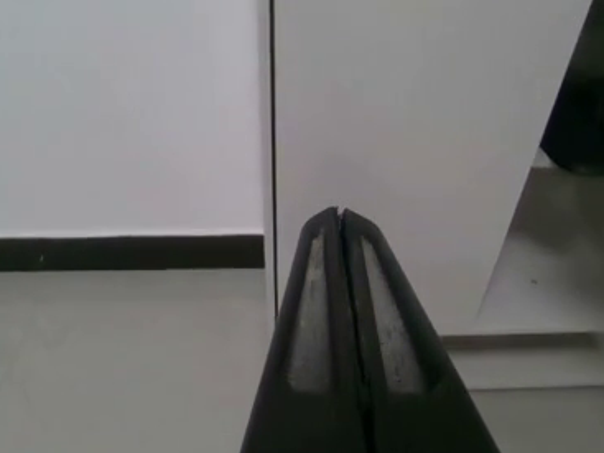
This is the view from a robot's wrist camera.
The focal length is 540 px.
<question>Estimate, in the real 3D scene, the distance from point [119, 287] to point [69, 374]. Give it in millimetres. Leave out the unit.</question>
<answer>160</answer>
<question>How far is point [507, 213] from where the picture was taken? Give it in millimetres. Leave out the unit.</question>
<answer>515</answer>
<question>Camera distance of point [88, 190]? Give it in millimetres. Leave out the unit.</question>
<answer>780</answer>
